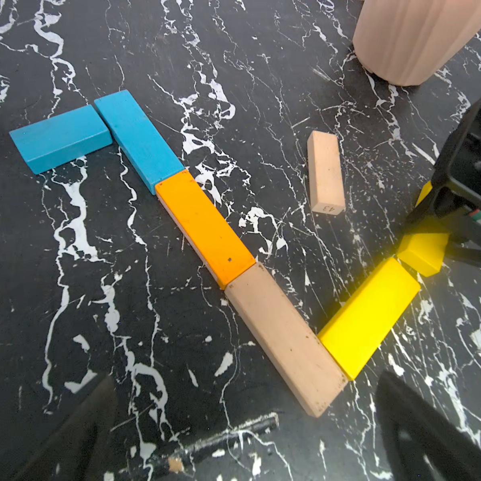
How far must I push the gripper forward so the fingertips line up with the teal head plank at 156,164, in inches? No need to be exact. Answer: Roughly 6 in.
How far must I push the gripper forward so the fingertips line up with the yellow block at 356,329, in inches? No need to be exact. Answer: Roughly 3 in.
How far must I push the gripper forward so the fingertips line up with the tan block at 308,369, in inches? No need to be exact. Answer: Roughly 2 in.
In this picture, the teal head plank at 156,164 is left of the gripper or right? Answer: The answer is left.
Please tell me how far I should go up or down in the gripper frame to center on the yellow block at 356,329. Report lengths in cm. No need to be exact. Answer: Move 5 cm down.
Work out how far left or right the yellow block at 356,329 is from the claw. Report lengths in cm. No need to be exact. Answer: It's 7 cm right.
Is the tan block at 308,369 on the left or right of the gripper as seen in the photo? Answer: Confirmed: right.
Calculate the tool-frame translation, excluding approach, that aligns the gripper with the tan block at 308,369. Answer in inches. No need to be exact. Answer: The gripper should go 1 in right and 2 in down.
